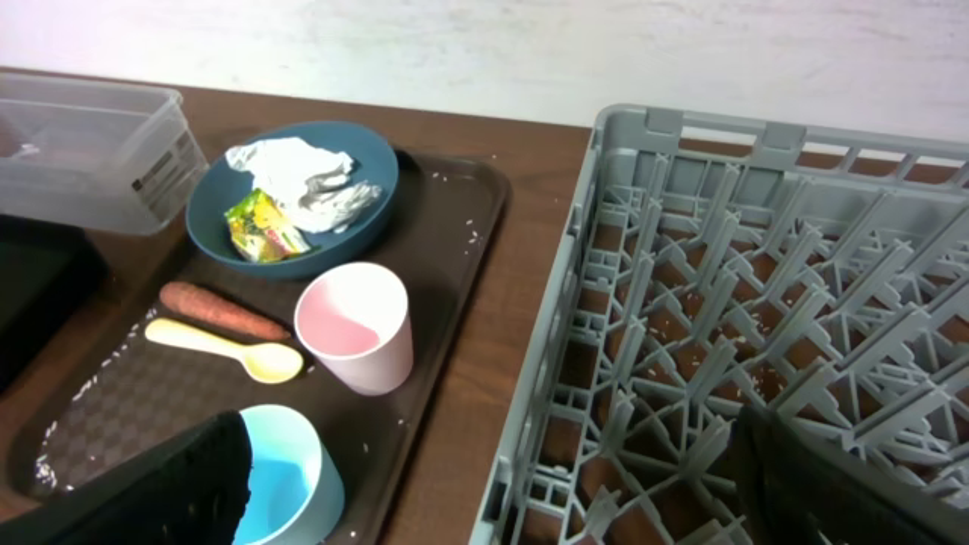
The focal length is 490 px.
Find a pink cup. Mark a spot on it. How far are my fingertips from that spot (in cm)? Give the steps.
Where the fingertips would meet: pixel (478, 450), depth ≈ 9.5 cm
Pink cup: pixel (352, 308), depth ≈ 36.6 cm
Ahead = object depth - fingertip depth = 36.6 - 9.5 = 27.1 cm
Right of the fingertips ≈ -9.5 cm
Down from the fingertips ≈ -0.6 cm
Straight-line distance = √(ahead² + right² + down²) = √(27.1² + (-9.5)² + (-0.6)²) = 28.7 cm
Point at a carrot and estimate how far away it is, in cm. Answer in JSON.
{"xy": [193, 302], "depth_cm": 41.8}
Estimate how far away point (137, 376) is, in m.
0.404
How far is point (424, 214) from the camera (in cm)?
49.6
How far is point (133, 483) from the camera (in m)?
0.066
